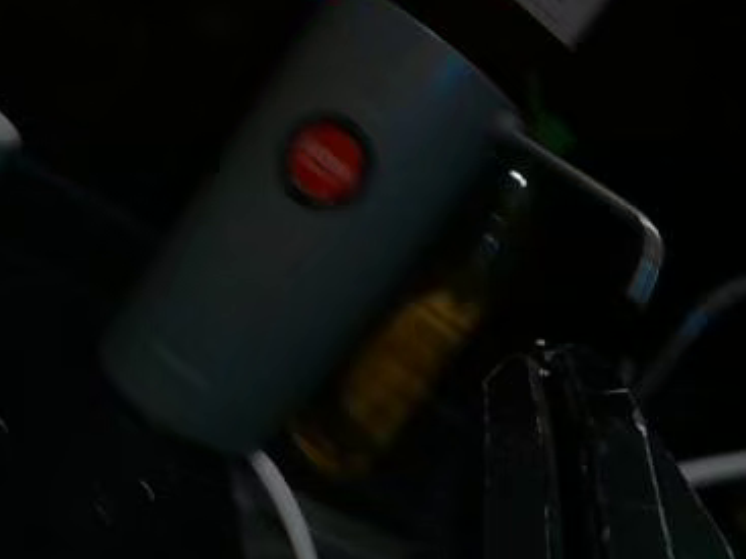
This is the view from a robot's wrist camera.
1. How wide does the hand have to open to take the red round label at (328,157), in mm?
42
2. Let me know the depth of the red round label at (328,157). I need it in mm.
451
